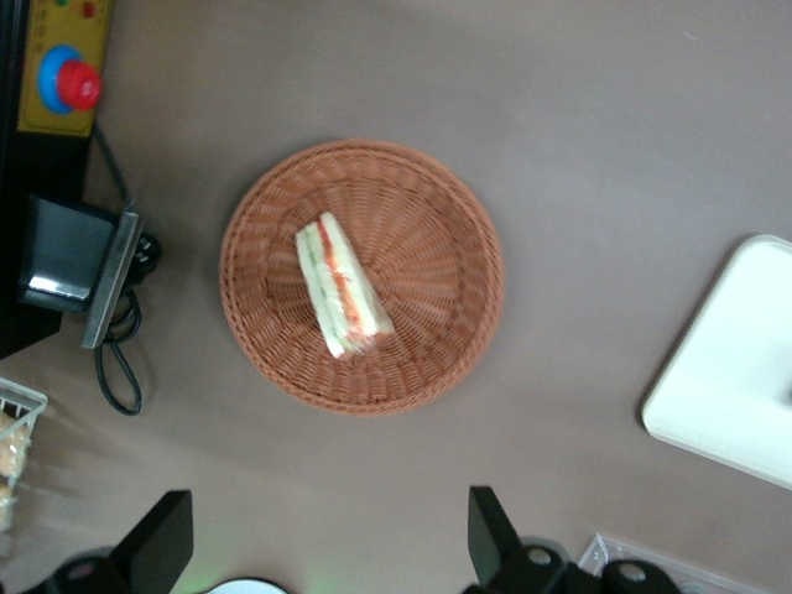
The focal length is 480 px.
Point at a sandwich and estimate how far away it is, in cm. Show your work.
Location: (343, 286)
Edges: (310, 299), (362, 271)
Span in pixels = sqrt((362 - 310)^2 + (299 - 271)^2) = 59 px
Real span ≈ 5.8 cm
Distance = focal length * real span / span in pixels = 480 * 5.8 / 59 = 47.2 cm
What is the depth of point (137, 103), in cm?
50.0
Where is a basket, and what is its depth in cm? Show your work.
Location: (433, 309)
Edges: (219, 277), (501, 277)
Span in pixels = 501 - 219 = 282 px
Real span ≈ 29.5 cm
Distance = focal length * real span / span in pixels = 480 * 29.5 / 282 = 50.2 cm
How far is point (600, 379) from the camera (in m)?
0.578
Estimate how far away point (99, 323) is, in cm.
47.7
